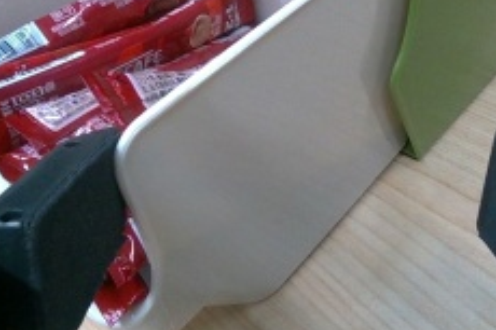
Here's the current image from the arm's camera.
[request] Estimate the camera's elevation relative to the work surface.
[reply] The camera is at 172 millimetres.
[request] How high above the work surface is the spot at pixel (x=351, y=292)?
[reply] Its height is 0 millimetres.
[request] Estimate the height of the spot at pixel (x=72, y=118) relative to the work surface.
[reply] Its height is 65 millimetres.
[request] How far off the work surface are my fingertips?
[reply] The tips are 87 millimetres up.
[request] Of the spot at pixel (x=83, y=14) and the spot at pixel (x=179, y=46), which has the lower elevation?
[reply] The spot at pixel (x=179, y=46) is lower.
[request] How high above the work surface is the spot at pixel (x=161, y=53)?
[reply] It's 64 millimetres up.
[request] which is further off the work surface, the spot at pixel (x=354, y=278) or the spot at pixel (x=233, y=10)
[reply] It's the spot at pixel (x=233, y=10).
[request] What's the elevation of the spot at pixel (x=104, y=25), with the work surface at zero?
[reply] Its height is 77 millimetres.
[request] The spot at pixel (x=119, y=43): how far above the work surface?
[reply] Its height is 76 millimetres.
